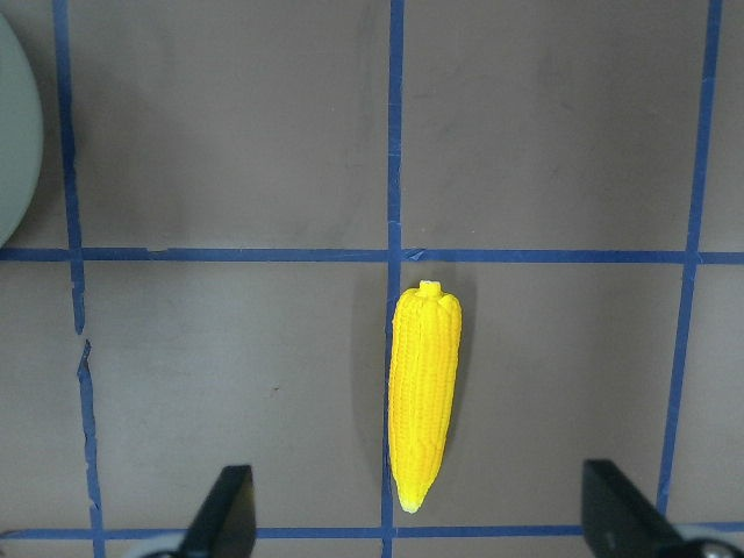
Does the corn at (427, 322) have a width larger than 0.02m? Answer yes or no.

Yes

What length does the corn at (427, 322) have, in m?

0.184m

I want to know how far the corn at (427, 322) is from the camera. Measure in m.

0.382m

